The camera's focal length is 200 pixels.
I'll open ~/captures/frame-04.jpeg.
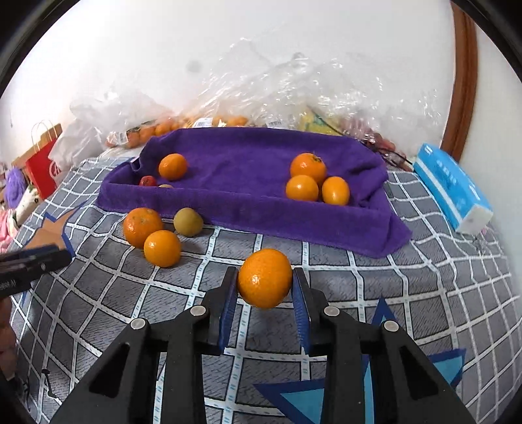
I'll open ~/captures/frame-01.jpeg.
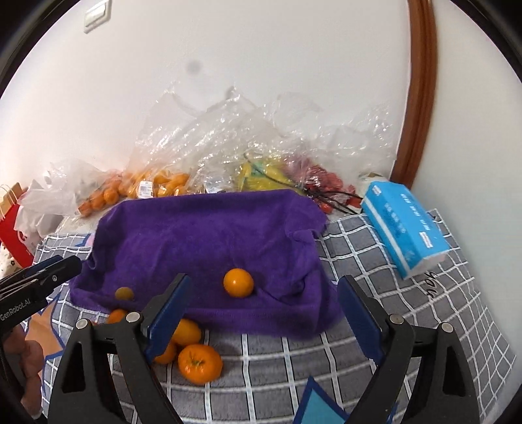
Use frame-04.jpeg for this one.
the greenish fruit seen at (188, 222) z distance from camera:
173 millimetres
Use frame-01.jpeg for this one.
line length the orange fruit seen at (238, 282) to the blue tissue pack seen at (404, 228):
226 millimetres
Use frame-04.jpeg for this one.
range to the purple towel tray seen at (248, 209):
178 millimetres
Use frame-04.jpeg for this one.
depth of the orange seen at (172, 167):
242 millimetres
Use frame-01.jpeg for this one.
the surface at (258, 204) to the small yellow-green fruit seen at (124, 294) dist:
246 millimetres
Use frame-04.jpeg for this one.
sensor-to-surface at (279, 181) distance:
250 millimetres
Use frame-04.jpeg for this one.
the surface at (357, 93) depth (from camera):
267 millimetres
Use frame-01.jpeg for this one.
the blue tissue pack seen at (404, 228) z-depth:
224 millimetres
